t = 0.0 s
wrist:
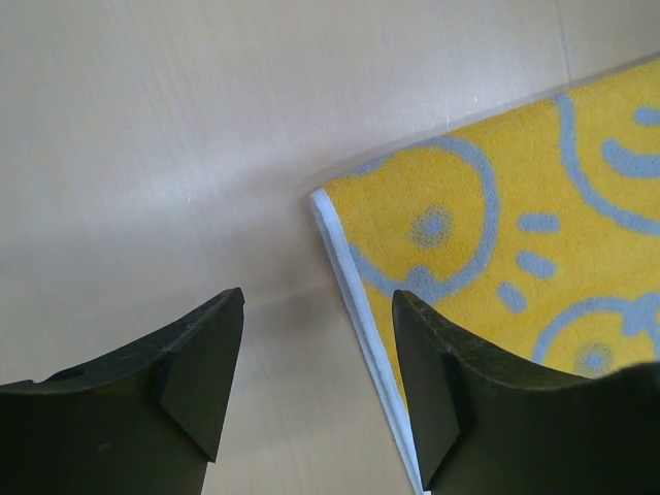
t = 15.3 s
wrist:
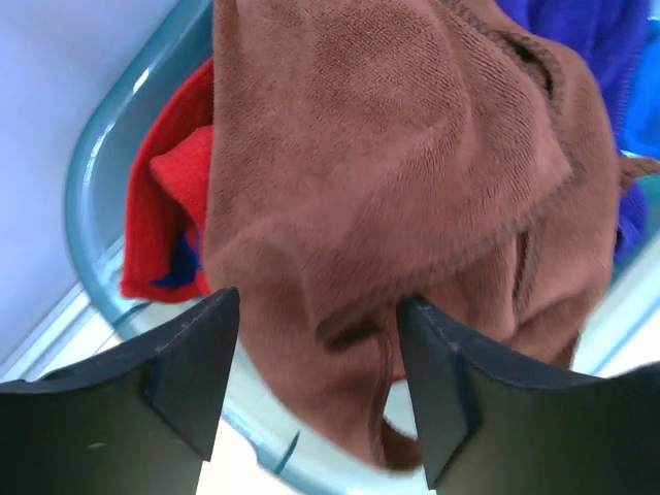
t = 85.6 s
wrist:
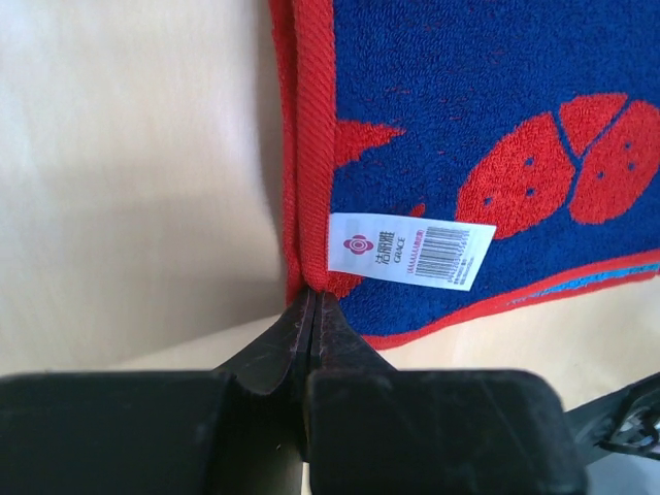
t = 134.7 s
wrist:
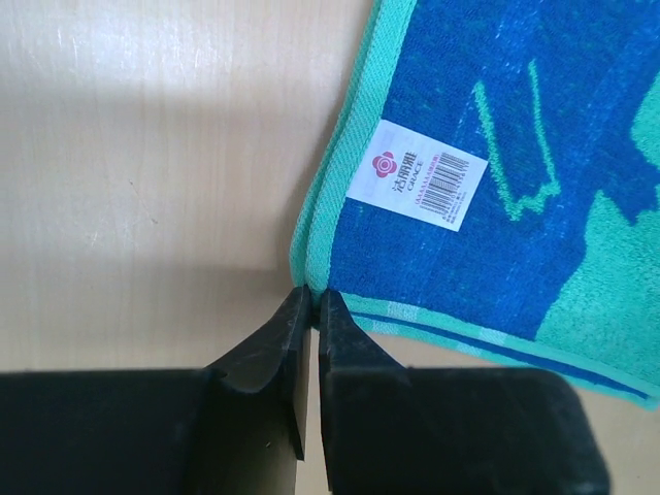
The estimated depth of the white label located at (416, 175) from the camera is 154 millimetres.
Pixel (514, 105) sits 154 millimetres from the camera.
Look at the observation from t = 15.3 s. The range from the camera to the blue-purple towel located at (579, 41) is 201 millimetres.
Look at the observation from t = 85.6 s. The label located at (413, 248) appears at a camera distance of 152 millimetres.
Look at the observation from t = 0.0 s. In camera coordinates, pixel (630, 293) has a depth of 208 millimetres.
